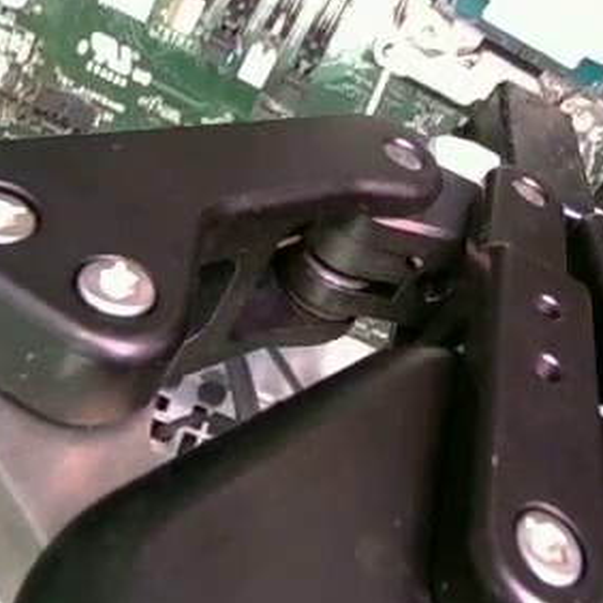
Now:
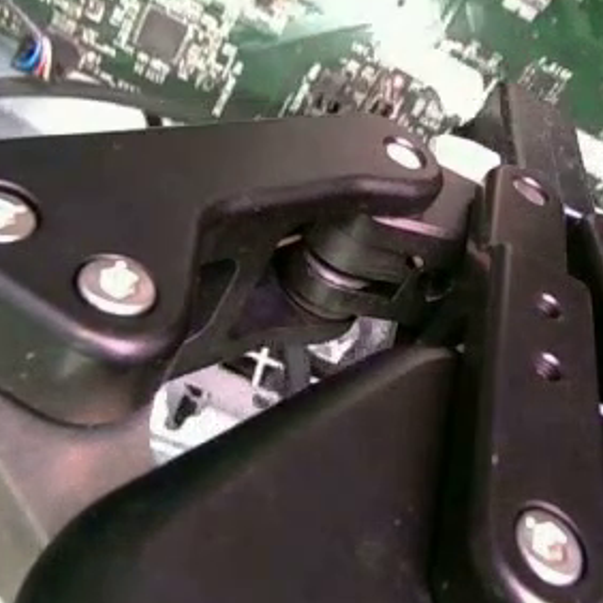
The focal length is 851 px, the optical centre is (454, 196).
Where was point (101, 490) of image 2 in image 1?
on the gripper
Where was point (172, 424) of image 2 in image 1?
hidden
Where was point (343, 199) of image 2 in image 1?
on the gripper
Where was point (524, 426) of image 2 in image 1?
on the gripper
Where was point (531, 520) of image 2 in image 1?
on the gripper
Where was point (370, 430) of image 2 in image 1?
on the gripper
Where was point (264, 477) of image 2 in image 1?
on the gripper
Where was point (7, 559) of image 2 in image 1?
on the gripper
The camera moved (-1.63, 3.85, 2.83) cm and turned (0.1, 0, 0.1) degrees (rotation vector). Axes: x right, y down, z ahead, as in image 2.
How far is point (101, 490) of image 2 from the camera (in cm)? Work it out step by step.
Match in image 1: it moves with the camera, so can't triangulate
Depth by eye ≈ 6.8 cm
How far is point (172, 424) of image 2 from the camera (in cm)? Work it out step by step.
Match in image 1: hidden, so can't triangulate
Depth by eye ≈ 18.2 cm
